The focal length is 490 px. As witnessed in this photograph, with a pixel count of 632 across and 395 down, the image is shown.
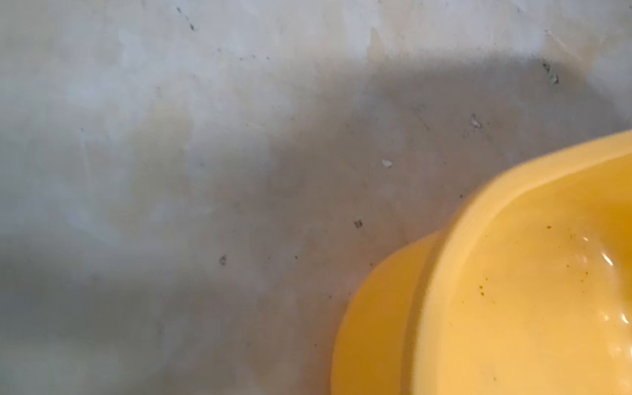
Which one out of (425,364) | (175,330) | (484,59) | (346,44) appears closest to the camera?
(425,364)

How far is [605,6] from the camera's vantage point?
0.24 metres

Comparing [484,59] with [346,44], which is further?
[484,59]

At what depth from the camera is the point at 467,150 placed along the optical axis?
18.2 cm

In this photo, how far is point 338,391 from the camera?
0.14 meters

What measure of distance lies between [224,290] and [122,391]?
3.3cm

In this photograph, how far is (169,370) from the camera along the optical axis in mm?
130

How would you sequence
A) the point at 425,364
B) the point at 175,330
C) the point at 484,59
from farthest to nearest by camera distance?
the point at 484,59 > the point at 175,330 > the point at 425,364

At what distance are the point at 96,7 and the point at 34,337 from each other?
81 millimetres

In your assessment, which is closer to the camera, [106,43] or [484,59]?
[106,43]

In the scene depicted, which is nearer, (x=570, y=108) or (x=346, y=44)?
(x=346, y=44)

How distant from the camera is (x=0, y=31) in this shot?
5.35 inches

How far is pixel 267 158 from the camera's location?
153 millimetres

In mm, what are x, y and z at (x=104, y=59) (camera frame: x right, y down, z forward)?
(-54, -34, 143)

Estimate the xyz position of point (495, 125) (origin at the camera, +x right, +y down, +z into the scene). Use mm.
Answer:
(72, -26, 190)

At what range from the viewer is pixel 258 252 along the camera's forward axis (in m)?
0.14

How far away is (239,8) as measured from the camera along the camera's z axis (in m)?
0.16

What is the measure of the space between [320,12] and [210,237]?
0.266 ft

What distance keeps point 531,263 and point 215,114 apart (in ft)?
0.40

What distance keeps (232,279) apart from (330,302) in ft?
0.10

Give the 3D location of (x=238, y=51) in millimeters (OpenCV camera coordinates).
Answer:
(-22, -41, 157)

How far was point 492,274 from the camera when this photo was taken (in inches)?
6.63

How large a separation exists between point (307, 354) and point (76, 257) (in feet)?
0.21
